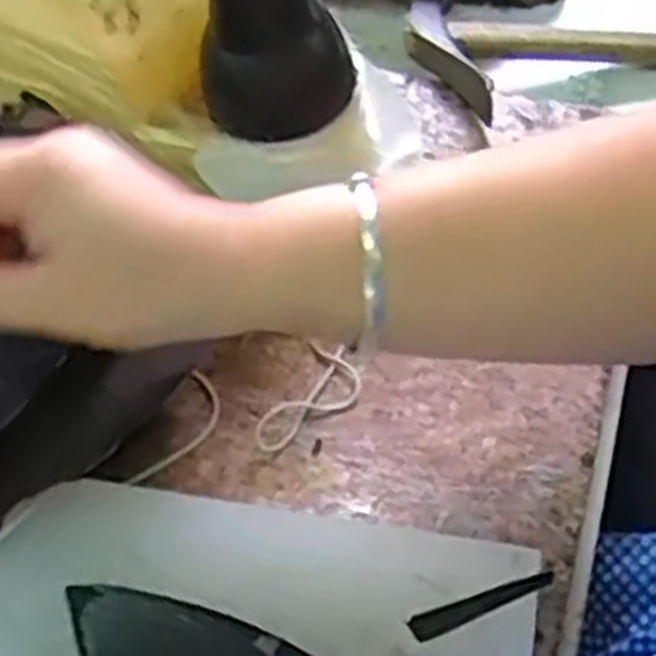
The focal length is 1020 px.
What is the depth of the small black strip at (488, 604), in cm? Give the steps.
Endpoints: (410, 632), (552, 582)
Real span ≈ 5.1 cm
Apparent span = √((552 − 410)² + (632 − 582)²) = 151 px
Depth = focal length × real span ÷ apparent span = 1020 × 5.1 ÷ 151 = 34.5 cm
